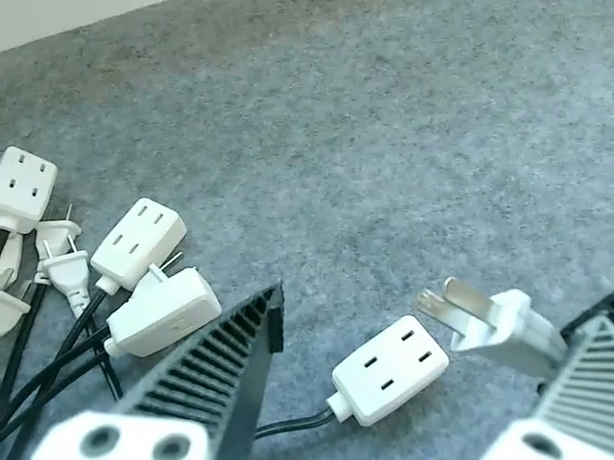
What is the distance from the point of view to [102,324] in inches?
9.50

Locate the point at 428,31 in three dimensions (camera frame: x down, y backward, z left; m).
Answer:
(-0.143, -0.309, -0.085)

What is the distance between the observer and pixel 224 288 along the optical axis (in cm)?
23.8

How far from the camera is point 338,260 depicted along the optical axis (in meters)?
0.23

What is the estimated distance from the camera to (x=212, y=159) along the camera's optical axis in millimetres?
280

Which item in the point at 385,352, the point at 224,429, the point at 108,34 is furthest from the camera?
the point at 108,34

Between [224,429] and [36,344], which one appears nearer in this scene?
[224,429]

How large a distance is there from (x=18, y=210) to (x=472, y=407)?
0.26 m

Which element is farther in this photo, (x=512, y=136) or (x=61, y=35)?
(x=61, y=35)

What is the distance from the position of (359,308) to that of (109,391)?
13.4 cm

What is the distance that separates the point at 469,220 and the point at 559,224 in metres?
0.04

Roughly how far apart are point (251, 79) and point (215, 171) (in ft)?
0.26

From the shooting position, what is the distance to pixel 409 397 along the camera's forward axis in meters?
0.19

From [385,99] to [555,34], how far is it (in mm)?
124

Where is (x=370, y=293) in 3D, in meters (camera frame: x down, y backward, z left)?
(0.032, -0.224, -0.032)

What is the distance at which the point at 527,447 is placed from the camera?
0.08m

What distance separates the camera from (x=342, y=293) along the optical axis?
22.6 centimetres

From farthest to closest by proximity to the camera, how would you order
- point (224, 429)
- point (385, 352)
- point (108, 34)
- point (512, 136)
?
1. point (108, 34)
2. point (512, 136)
3. point (385, 352)
4. point (224, 429)

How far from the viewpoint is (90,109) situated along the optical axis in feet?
1.04

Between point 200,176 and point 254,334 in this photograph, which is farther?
point 200,176

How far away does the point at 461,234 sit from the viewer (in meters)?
0.23

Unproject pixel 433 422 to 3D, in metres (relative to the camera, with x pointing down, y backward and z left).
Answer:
(0.084, -0.192, -0.055)

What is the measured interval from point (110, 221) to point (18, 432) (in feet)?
0.40
